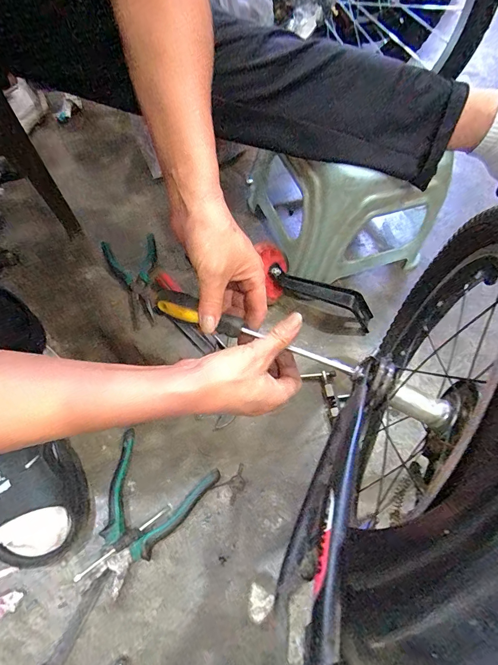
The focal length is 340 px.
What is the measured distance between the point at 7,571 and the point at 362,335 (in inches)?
22.91

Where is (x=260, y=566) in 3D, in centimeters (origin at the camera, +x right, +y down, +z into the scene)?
(1.4, 29.1, 42.2)

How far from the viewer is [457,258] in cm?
35.0

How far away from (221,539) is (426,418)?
0.972ft

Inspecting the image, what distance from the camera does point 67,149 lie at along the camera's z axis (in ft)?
2.42

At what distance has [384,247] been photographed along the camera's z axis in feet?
2.25

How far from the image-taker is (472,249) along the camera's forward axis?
1.047 feet

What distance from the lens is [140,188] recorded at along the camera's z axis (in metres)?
0.71

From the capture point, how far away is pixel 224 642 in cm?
38.8

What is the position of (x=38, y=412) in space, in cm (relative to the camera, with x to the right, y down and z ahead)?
(-15.0, 5.7, 24.2)

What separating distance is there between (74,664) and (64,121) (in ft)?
3.12

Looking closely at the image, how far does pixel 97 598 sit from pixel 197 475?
171 mm

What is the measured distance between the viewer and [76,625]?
0.38 m

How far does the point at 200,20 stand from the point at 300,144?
21.2cm

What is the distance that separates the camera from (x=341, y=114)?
445 millimetres

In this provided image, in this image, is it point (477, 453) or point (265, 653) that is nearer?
point (477, 453)

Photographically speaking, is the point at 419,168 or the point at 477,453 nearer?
the point at 477,453

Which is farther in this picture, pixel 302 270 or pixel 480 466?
pixel 302 270

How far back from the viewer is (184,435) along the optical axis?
491mm

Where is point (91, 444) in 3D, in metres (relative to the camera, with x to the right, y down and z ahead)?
(-0.219, 0.156, 0.471)

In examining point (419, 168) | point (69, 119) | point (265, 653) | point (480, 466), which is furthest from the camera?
point (69, 119)

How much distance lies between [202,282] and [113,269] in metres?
0.34

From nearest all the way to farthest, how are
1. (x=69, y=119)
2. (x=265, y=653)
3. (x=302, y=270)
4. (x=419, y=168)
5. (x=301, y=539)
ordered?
(x=301, y=539)
(x=265, y=653)
(x=419, y=168)
(x=302, y=270)
(x=69, y=119)
